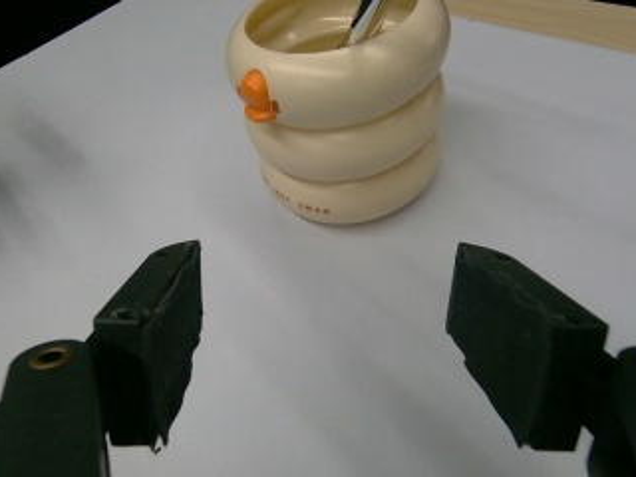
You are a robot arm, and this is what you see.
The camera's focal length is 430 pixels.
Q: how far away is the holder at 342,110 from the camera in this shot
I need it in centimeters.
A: 17.7 centimetres
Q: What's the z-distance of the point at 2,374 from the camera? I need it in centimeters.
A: 21.9 centimetres
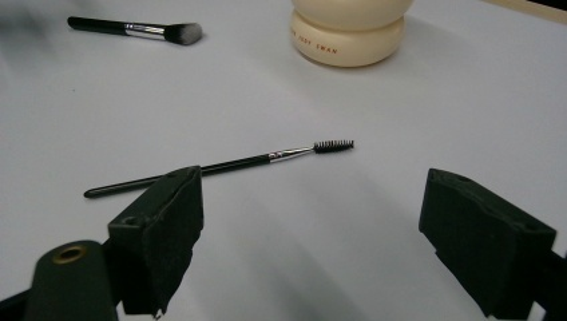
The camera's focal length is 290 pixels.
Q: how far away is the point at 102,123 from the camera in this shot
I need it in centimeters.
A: 21.9 centimetres
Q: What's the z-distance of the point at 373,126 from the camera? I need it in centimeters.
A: 20.5 centimetres
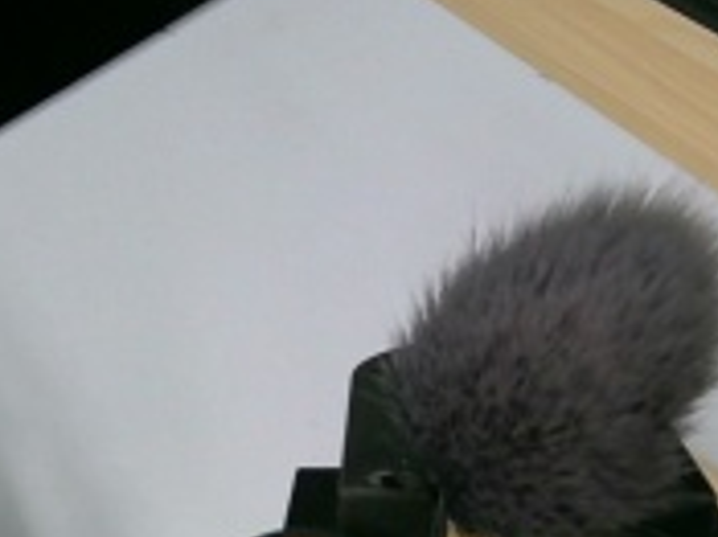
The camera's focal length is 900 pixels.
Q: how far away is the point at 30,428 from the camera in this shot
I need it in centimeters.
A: 39.8 centimetres
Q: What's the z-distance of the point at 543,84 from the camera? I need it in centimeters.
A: 45.6 centimetres
